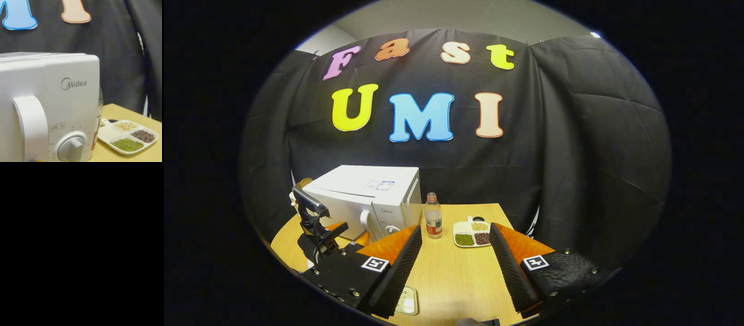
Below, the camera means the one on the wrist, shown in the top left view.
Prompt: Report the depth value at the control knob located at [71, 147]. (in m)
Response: ~0.214 m

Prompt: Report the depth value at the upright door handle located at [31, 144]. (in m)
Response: ~0.144 m

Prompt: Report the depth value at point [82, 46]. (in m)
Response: ~0.838 m

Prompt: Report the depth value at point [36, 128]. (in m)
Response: ~0.146 m

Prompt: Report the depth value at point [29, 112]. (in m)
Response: ~0.148 m

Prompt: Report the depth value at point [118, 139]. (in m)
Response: ~0.489 m

